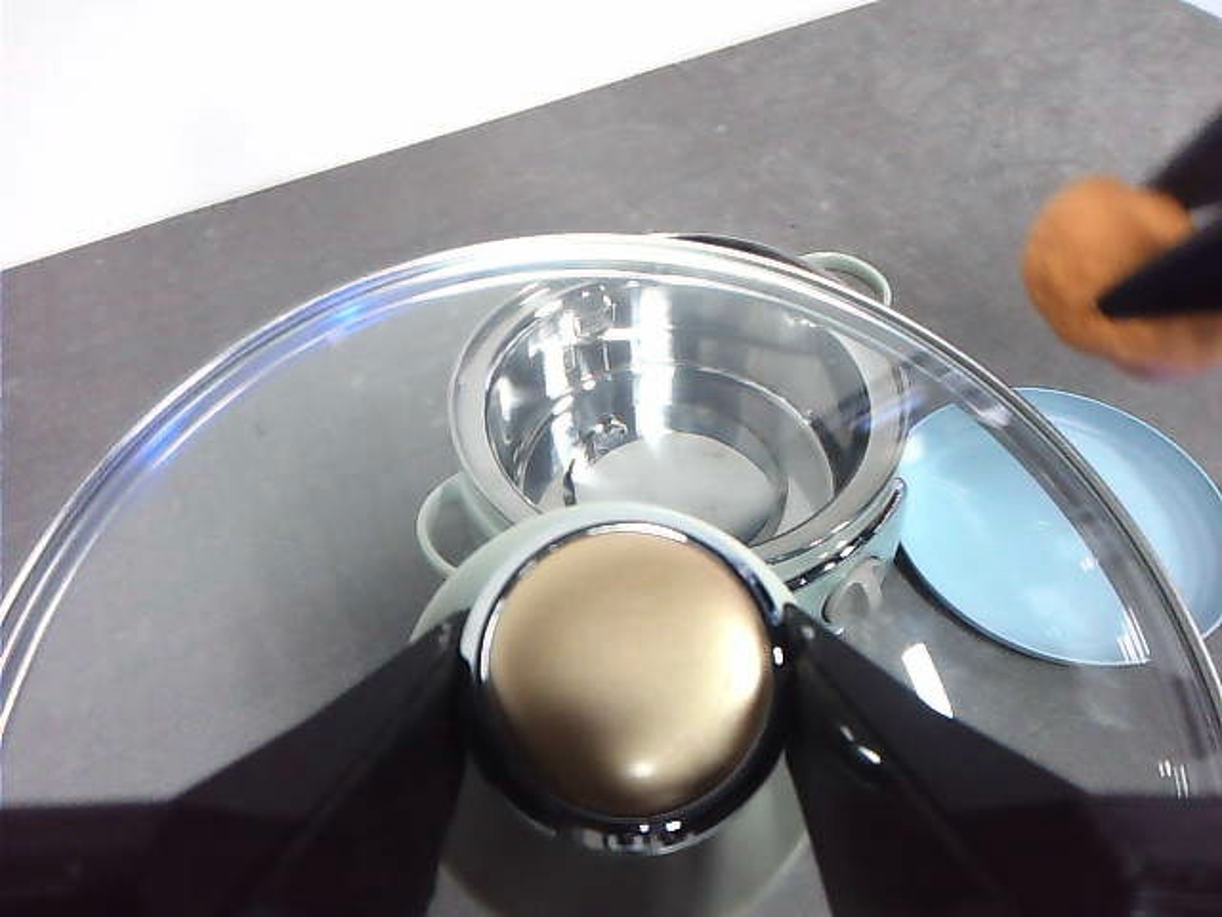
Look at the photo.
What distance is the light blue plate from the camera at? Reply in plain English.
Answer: The light blue plate has a depth from the camera of 53.5 centimeters.
